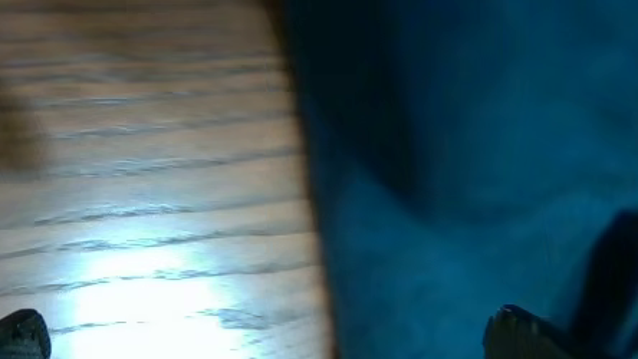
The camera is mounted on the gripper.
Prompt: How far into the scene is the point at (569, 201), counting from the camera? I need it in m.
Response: 0.209 m

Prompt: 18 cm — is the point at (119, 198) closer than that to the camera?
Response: yes

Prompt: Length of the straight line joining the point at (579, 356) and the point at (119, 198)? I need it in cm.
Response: 11.2 cm

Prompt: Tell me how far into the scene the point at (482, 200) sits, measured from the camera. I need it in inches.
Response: 7.4 in

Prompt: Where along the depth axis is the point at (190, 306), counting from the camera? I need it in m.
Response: 0.148 m

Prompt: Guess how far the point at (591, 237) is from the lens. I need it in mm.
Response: 220 mm

